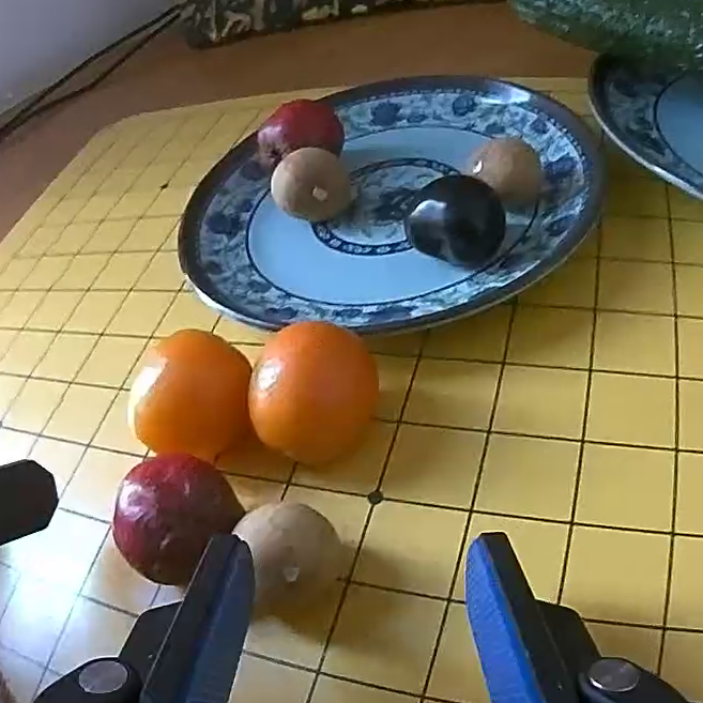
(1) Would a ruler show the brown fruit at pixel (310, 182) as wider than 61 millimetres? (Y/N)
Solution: N
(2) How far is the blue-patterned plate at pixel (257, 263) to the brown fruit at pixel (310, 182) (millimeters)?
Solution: about 33 millimetres
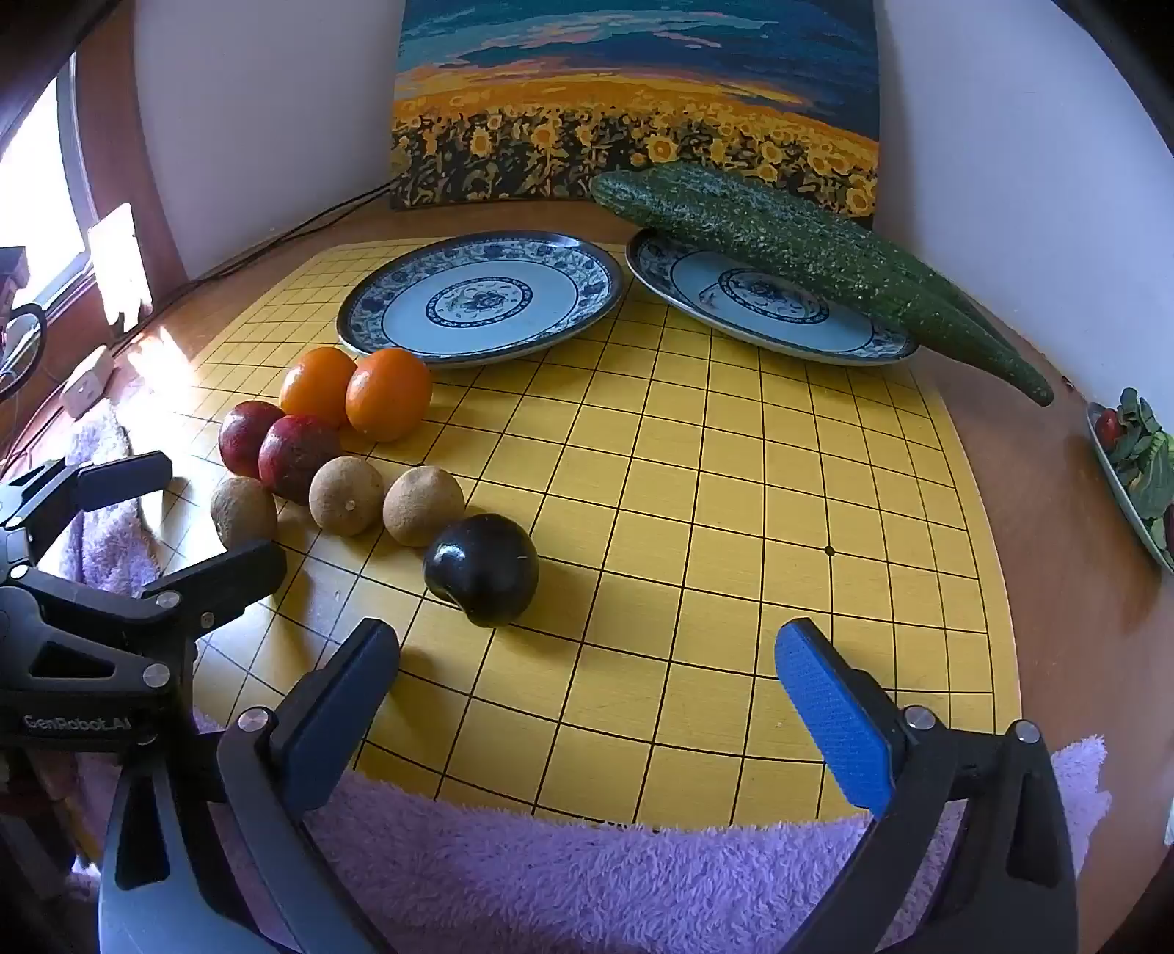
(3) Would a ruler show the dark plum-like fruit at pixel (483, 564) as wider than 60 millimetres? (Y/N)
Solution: N
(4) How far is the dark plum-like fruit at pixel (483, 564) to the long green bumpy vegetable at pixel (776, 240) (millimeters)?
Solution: about 209 millimetres
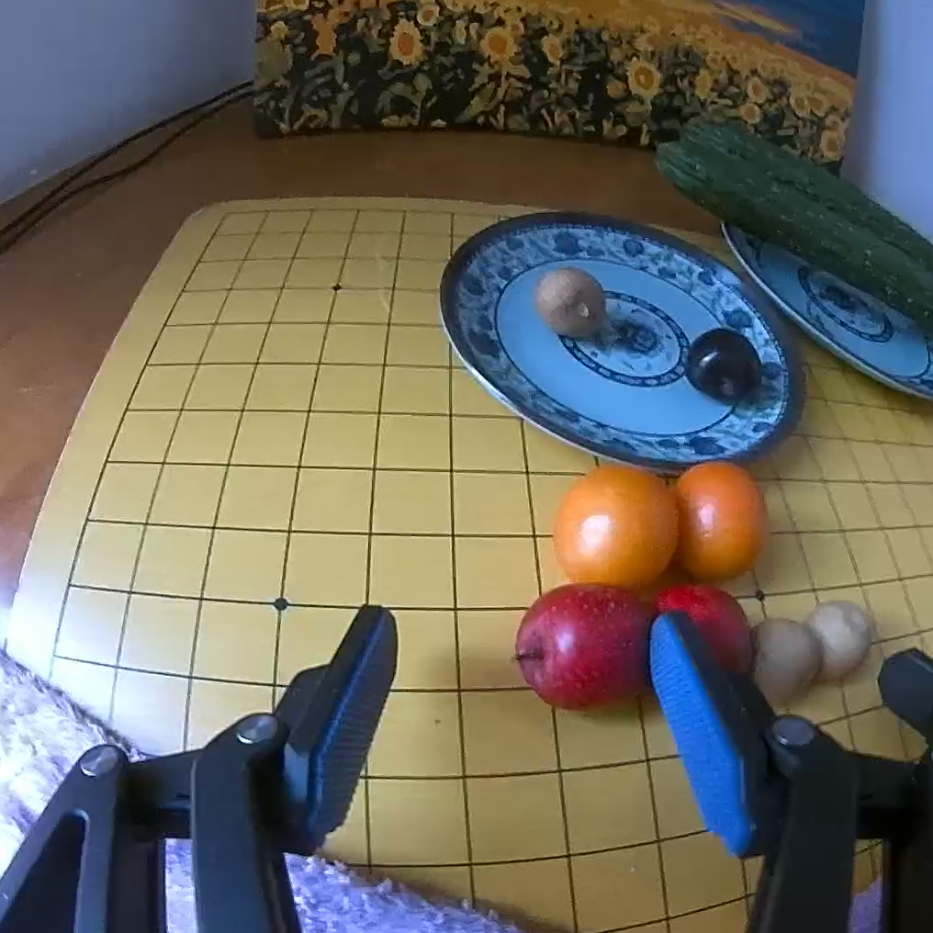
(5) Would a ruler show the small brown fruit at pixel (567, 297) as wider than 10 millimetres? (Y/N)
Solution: Y
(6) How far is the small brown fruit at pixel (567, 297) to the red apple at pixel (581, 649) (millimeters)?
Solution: about 125 millimetres
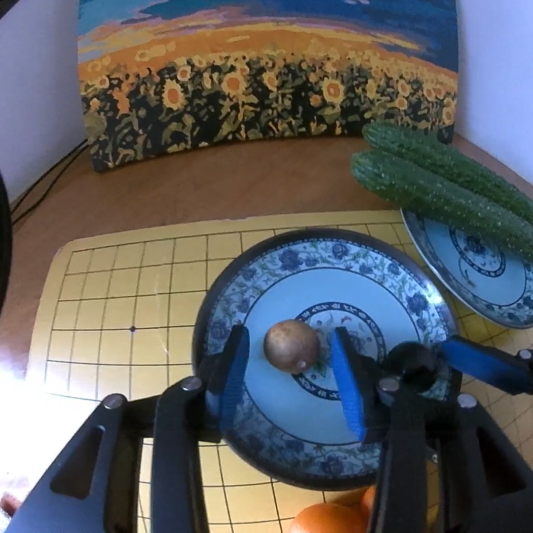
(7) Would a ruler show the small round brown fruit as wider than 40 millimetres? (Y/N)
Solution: N
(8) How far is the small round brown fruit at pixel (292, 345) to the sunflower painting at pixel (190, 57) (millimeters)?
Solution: about 270 millimetres
